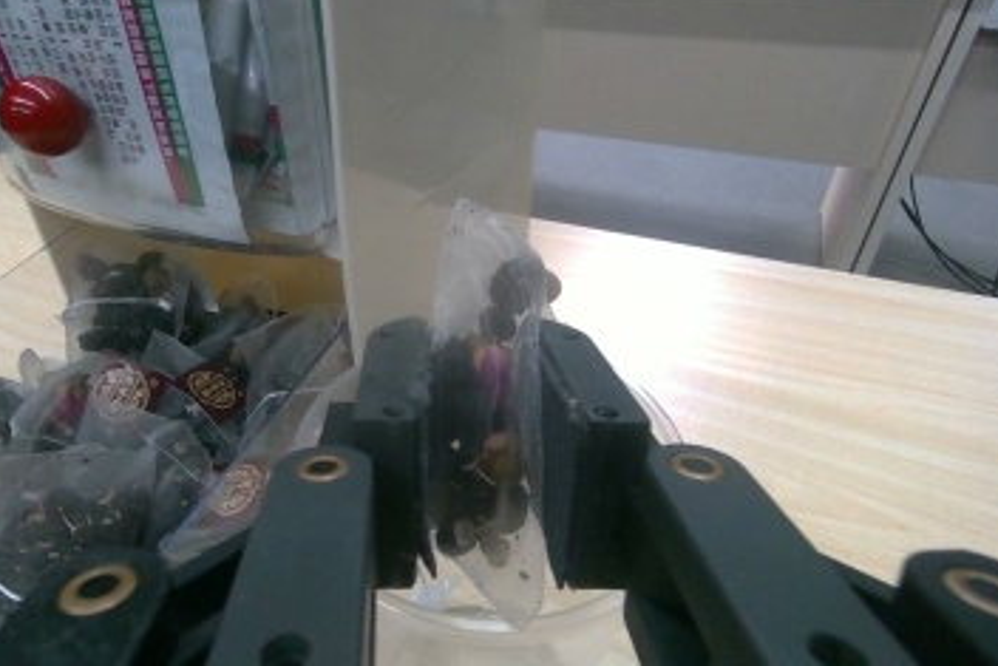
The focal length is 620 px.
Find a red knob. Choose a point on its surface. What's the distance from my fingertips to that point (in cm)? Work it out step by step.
Where the fingertips would meet: at (464, 361), depth ~ 11.2 cm
Red knob: at (43, 111), depth ~ 13.3 cm
Forward = object depth - fingertip depth = 13.3 - 11.2 = 2.1 cm
Right of the fingertips ~ -8.9 cm
Down from the fingertips ~ -5.3 cm
Total distance = sqrt(forward**2 + right**2 + down**2) = sqrt(2.1**2 + (-8.9)**2 + (-5.3)**2) = 10.6 cm
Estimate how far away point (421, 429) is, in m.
0.08
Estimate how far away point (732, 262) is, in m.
0.34
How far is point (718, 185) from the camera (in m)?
1.86
